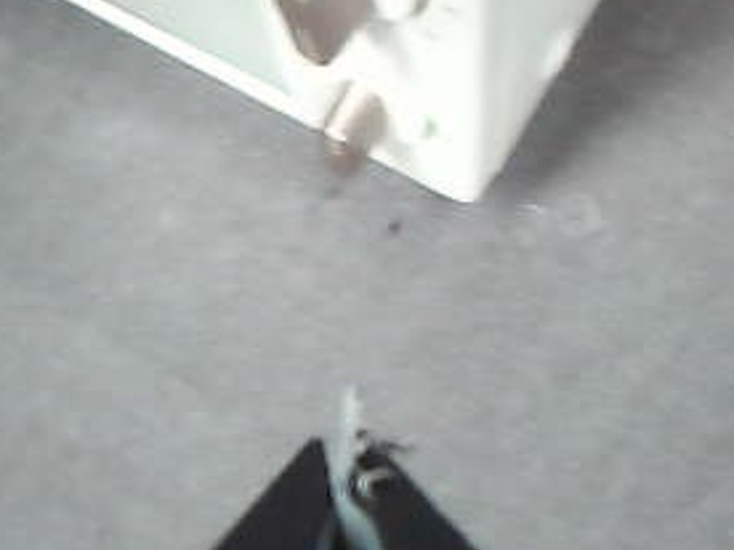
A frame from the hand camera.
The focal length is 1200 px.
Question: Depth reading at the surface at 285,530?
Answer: 105 millimeters

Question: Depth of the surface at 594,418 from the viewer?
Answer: 371 millimeters

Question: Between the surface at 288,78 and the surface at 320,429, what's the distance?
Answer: 111 millimeters

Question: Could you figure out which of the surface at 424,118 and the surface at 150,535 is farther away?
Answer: the surface at 150,535

